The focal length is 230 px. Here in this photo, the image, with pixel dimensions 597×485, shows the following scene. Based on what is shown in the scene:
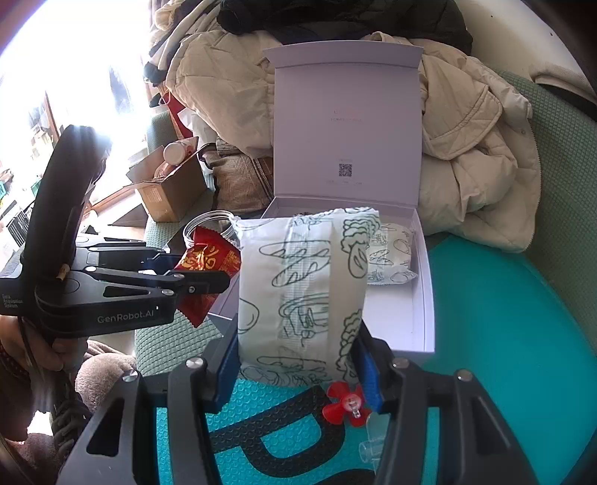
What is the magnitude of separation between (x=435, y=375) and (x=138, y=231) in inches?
38.04

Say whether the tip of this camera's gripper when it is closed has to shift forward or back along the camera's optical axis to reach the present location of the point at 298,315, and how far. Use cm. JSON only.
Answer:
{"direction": "back", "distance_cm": 4.1}

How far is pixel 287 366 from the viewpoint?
0.293 ft

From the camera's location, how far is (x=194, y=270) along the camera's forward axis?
6.16 inches

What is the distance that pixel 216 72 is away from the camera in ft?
0.90

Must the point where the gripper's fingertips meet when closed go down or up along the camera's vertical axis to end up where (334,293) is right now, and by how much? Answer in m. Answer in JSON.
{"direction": "up", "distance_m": 0.023}

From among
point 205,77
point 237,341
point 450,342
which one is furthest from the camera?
point 205,77

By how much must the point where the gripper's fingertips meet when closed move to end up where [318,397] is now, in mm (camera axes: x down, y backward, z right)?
(104, -71, 21)

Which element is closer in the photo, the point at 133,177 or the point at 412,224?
the point at 412,224

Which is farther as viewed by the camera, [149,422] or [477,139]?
[477,139]

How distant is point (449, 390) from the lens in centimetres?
6.1

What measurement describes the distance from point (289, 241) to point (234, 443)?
0.702ft

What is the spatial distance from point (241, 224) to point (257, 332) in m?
0.06

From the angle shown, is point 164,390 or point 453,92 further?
point 453,92

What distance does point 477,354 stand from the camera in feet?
0.63

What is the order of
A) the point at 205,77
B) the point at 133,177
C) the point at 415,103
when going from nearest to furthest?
the point at 415,103 < the point at 205,77 < the point at 133,177

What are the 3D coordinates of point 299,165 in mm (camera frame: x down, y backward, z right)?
(-139, -328, 4)

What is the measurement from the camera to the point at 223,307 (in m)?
0.25

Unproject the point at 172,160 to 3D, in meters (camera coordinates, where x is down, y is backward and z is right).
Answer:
(-0.204, -0.398, -0.260)

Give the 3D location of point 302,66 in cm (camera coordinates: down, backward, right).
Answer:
(-29.6, -26.3, 1.0)

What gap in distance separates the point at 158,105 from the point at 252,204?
3.574ft

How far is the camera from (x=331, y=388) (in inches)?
7.87

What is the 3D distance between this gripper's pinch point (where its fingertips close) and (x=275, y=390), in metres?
0.13

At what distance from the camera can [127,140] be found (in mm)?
1441

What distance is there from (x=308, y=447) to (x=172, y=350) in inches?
7.94

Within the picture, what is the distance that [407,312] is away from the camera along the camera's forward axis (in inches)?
9.74

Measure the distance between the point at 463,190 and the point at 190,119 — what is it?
609 millimetres
